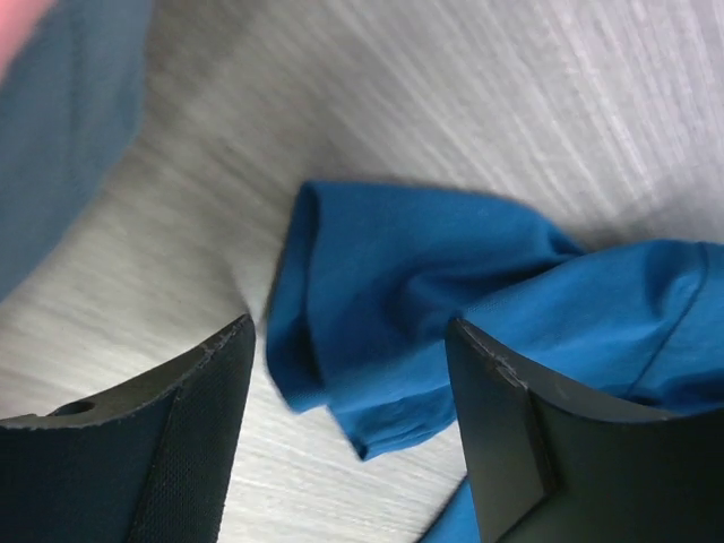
The Euclidean distance from the gripper fingertips to the blue cloth @ (x=382, y=263) is 2.4 cm.
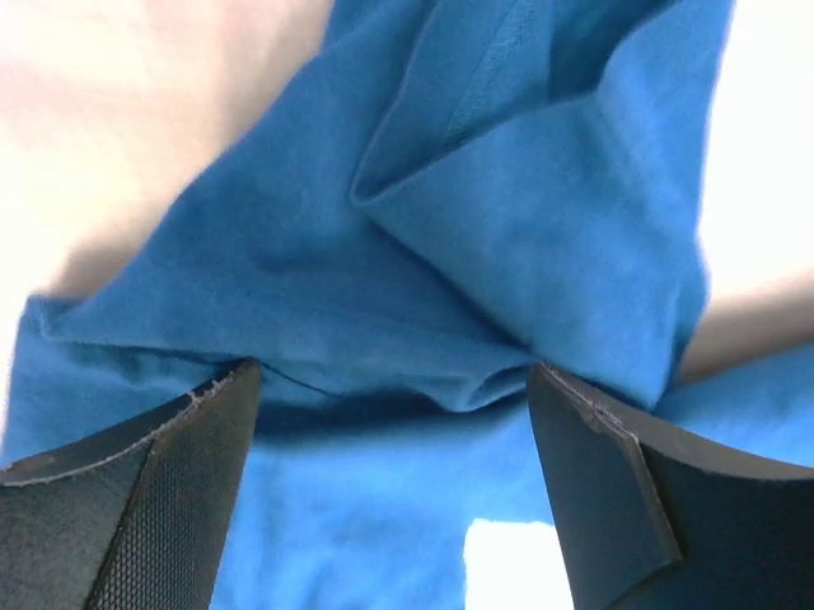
The Euclidean distance from the gripper fingertips to the blue cloth @ (x=459, y=206) is 5.1 cm.
